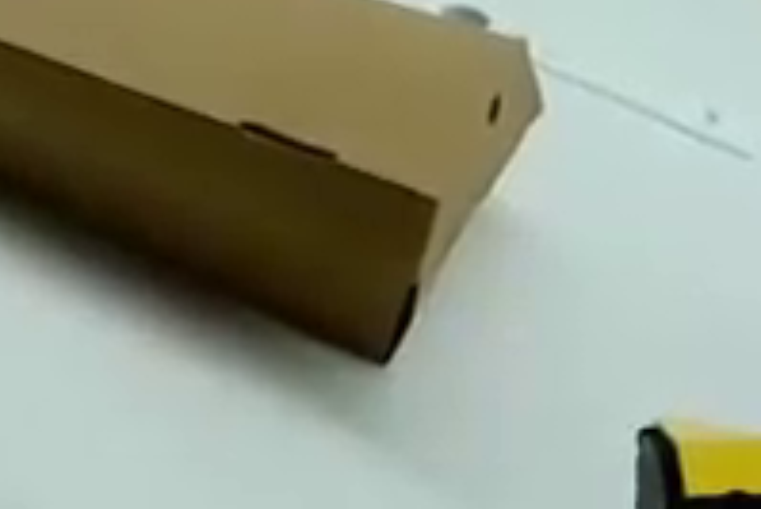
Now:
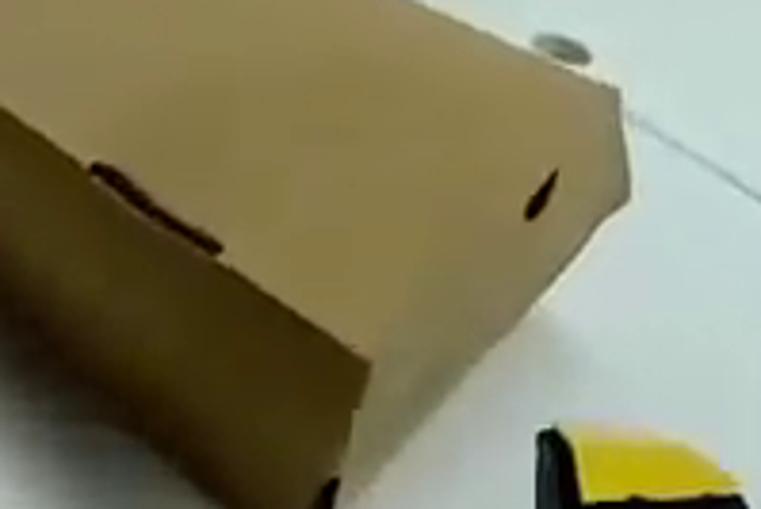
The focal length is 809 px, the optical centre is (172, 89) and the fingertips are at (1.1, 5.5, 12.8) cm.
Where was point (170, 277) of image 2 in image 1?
[294, 182]
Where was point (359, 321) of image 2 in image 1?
[424, 180]
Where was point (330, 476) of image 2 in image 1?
[412, 284]
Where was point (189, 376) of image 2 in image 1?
[296, 248]
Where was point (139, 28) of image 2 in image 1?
[219, 43]
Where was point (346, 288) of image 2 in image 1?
[410, 165]
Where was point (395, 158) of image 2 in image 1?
[409, 100]
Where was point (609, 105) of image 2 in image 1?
[520, 51]
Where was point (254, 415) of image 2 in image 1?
[348, 261]
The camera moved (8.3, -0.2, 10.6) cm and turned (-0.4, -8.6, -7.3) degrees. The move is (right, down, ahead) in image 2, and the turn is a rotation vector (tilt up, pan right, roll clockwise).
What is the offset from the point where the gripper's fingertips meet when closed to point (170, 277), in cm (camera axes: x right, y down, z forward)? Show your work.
Same point in image 1: (294, 182)
Lens distortion: small
With the camera's turn undone = (294, 182) rotated by (0.4, 8.6, 7.3) degrees = (408, 202)
Disparity in x = 408 − 170 = 238 px
Pixels from centre = 408 − 172 = 236 px
Depth = (focal length × move right − pixels from centre × move ahead) ÷ disparity = (809 × 8.3 − 236 × 10.6) ÷ 238 = (6714.7 − 2501.6) ÷ 238 = 4213.1 ÷ 238 = 17.7 cm
Right of the camera = (x − centre x) × depth ÷ focal length = (170 − 172) × 17.7 ÷ 809 = 0.0 cm
Down from the camera = (y − centre y) × depth ÷ focal length = (277 − 89) × 17.7 ÷ 809 = 4.1 cm
Offset = (right, down, depth) − fingertips = (0.0, 4.1, 17.7) − (1.1, 5.5, 12.8) = (-1.1, -1.4, 4.9) cm
Is that point where the fingertips would close? no
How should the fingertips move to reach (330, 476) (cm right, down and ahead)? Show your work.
Same point in image 1: (412, 284)
Lens distortion: noticeable, but triangulation still works here
With the camera's turn undone = (412, 284) rotated by (0.4, 8.6, 7.3) degrees = (522, 327)
Disparity in x = 522 − 330 = 192 px
Pixels from centre = 522 − 172 = 350 px
Depth = (focal length × move right − pixels from centre × move ahead) ÷ disparity = (809 × 8.3 − 350 × 10.6) ÷ 192 = (6714.7 − 3710) ÷ 192 = 3004.7 ÷ 192 = 15.6 cm
Right of the camera ≈ 3.4 cm
Down from the camera ≈ 8.3 cm
Offset = (right, down, depth) − fingertips = (3.4, 8.3, 15.6) − (1.1, 5.5, 12.8) = (2.3, 2.8, 2.8) cm
Is that point where the fingertips would close? no
